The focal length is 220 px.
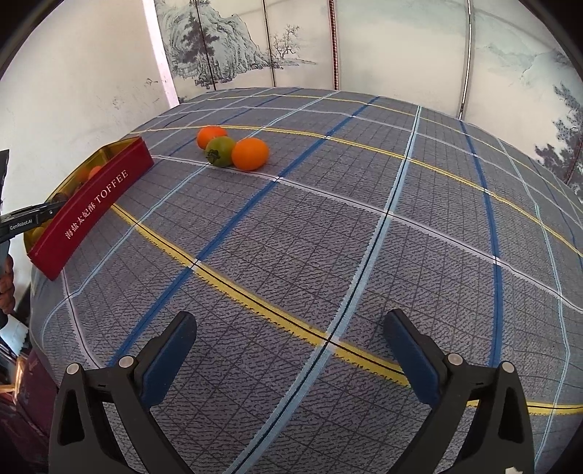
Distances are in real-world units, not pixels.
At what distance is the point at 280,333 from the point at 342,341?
0.034m

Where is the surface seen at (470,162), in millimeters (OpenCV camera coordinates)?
(250, -119, 220)

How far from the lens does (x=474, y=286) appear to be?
0.379 ft

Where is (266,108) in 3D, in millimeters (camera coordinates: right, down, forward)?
(-47, -276, 381)

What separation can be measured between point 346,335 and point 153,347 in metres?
0.094

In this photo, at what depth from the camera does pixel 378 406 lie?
3.31 inches

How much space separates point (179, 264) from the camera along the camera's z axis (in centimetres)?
15.2

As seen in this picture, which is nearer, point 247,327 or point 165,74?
point 247,327

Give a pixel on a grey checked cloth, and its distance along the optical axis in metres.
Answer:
(364, 226), 0.159 metres

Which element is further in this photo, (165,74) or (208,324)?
(165,74)

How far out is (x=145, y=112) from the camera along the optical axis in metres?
1.304

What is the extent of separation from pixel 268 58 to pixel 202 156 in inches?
43.46

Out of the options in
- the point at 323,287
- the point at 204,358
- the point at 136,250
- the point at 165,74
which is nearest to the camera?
the point at 204,358

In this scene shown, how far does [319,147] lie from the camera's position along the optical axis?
24.4cm

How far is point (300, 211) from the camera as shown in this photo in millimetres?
174

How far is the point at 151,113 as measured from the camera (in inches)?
53.13

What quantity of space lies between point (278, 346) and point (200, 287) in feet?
0.212

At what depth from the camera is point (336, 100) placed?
0.392 m
